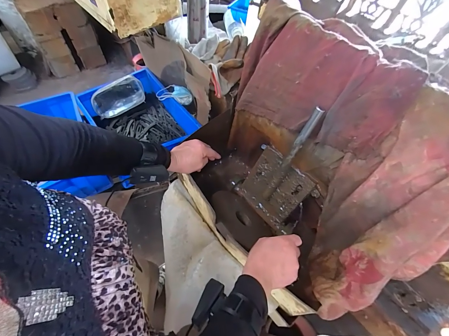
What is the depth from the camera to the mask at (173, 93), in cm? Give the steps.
Edge pixels: (156, 92), (193, 100)
Actual size across the view ≈ 13.4 cm
Apparent size = √((193 − 156)² + (100 − 92)²) = 38 px
Focal length ≈ 230 px
Distance from the camera = focal length × actual size ÷ apparent size = 230 × 13.4 ÷ 38 = 81.1 cm
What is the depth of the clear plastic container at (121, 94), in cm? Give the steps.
Edge pixels: (93, 109), (142, 85)
Actual size across the view ≈ 21.5 cm
Apparent size = √((142 − 93)² + (109 − 85)²) = 55 px
Distance from the camera = focal length × actual size ÷ apparent size = 230 × 21.5 ÷ 55 = 89.9 cm
